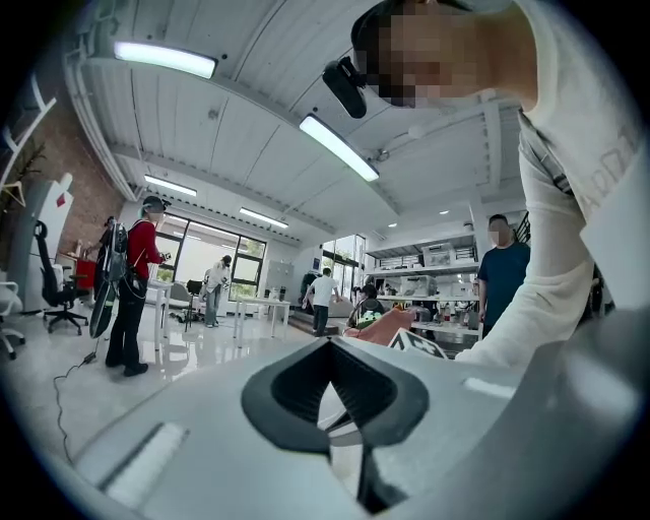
Input: Of point (283, 235) and point (388, 193), is the latter farther from the camera?
Output: No
Input: depth of point (254, 307)
Measure in feet. Just the number.
Output: 14.2
Input: Where along the depth axis is point (400, 185), counting from the camera? Measure in feet. Just the number.
Output: 7.8
Input: Which one's further back, point (351, 218) or point (221, 336)?
Output: point (351, 218)
Input: Find the depth of point (253, 266). Measure in feet. Just the number.
Output: 15.9
